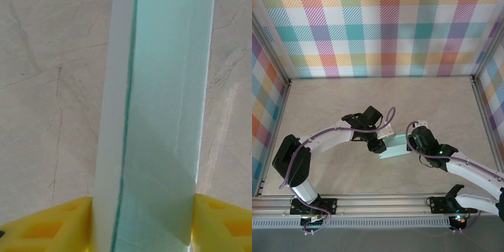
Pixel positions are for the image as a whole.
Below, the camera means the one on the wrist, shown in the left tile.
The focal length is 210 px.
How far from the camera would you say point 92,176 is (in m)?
0.183

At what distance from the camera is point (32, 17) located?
0.187 metres

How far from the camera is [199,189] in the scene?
186mm

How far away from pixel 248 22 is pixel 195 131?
0.564 ft

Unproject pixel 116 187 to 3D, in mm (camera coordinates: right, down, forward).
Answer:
(-4, 23, 82)

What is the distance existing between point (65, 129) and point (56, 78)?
4.5cm

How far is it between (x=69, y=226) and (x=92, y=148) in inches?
4.64

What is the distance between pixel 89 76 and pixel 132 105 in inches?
4.51

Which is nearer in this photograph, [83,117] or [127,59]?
[127,59]

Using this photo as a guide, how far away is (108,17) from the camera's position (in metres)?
0.190

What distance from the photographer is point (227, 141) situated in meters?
0.188

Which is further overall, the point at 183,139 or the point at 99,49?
the point at 99,49

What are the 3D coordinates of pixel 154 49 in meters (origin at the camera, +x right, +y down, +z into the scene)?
(0.011, -0.030, 0.084)

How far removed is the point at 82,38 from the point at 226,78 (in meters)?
0.134

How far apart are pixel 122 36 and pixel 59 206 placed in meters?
0.070

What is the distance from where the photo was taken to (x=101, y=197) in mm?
83

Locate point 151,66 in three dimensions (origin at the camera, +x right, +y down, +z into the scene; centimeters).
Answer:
(1.0, -2.3, 8.4)

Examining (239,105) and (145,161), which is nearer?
(145,161)

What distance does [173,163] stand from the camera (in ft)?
0.276

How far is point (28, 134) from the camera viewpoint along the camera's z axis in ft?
0.600

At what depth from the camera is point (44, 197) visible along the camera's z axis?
0.594ft
